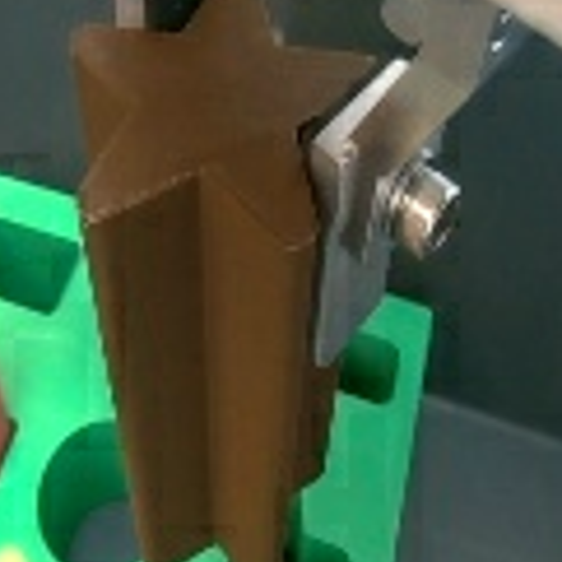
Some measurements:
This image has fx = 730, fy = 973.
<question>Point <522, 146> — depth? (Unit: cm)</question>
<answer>30.4 cm.</answer>
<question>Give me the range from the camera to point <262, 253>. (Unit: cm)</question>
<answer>11.0 cm.</answer>
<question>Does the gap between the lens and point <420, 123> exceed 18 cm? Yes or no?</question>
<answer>No.</answer>
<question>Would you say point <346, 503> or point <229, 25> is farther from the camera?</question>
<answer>Point <346, 503>.</answer>
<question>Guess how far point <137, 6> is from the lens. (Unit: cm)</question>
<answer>14.4 cm.</answer>
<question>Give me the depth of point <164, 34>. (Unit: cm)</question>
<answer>14.4 cm.</answer>
